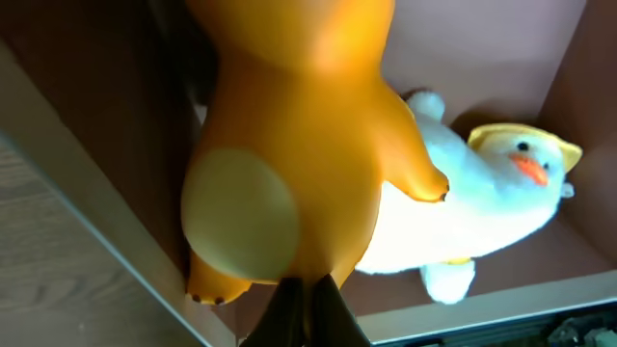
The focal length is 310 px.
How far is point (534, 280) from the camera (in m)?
0.15
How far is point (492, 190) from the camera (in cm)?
13.0
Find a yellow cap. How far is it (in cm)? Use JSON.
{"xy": [517, 128], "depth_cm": 14.8}
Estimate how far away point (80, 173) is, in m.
0.07
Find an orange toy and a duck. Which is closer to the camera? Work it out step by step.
Orange toy: pixel (300, 135), depth ≈ 8.1 cm
Duck: pixel (453, 217), depth ≈ 12.6 cm
Comparison: 8.1 < 12.6
Closer to the camera: orange toy
